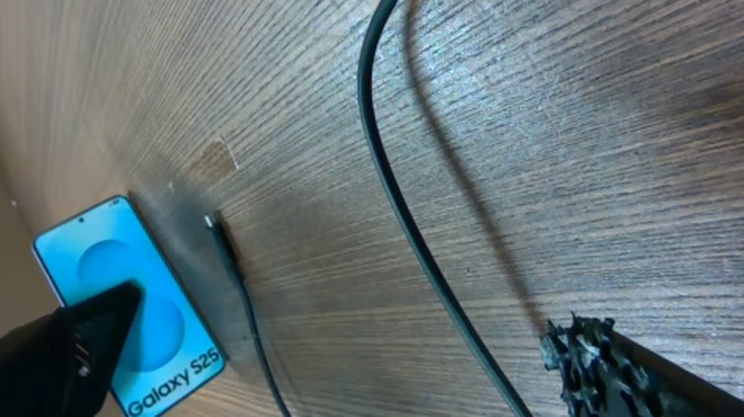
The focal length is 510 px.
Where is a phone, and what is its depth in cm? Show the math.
Pixel: (96, 251)
Endpoints: (79, 214), (181, 400)
Size in the image = sqrt((181 - 79)^2 + (400 - 214)^2) = 212 px
Physical size: about 14.0 cm
Distance from the camera = focal length * physical size / size in the image = 510 * 14.0 / 212 = 33.7 cm
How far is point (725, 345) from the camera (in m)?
0.105
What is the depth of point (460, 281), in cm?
15.5
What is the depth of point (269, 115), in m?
0.198
